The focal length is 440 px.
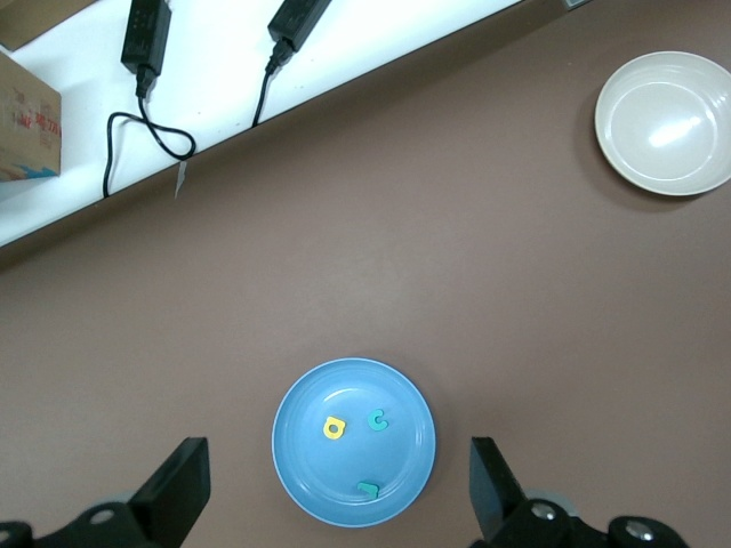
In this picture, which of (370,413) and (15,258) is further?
(15,258)

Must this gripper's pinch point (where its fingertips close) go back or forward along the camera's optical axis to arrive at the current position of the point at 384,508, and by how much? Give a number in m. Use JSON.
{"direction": "forward", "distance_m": 0.361}

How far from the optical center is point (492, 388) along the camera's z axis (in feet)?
1.818

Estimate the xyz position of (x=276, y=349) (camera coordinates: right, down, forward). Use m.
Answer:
(-0.120, 0.092, 0.576)

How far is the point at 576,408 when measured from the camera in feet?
1.789

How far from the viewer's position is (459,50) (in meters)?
0.623

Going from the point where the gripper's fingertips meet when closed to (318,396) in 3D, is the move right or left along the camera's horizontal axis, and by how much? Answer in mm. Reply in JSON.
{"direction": "left", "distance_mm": 54}

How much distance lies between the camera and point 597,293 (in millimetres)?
564

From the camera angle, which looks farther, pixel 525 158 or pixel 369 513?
pixel 525 158

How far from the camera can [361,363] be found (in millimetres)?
548

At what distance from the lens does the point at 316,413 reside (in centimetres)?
55.4

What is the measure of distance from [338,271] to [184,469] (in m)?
0.462

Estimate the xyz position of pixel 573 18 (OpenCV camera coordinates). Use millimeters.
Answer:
(290, -368, 620)

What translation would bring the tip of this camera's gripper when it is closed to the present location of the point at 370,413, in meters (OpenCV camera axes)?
(0.012, 0.105, 0.386)

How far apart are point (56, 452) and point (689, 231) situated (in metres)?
0.872

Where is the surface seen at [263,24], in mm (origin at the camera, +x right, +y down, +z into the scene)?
(-153, -370, 637)

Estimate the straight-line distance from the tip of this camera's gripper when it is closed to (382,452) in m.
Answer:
0.409

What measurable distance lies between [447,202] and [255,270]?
0.892ft

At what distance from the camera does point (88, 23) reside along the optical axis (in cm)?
65.4

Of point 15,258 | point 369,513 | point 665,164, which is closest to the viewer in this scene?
point 369,513

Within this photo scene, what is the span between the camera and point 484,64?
617 millimetres

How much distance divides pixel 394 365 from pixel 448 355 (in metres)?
0.069

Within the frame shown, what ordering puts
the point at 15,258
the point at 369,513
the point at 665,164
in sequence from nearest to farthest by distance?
1. the point at 369,513
2. the point at 665,164
3. the point at 15,258

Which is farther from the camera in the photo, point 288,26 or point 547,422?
point 288,26

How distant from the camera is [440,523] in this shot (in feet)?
1.753

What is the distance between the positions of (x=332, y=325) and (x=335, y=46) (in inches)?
15.44

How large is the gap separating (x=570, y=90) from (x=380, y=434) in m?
0.526
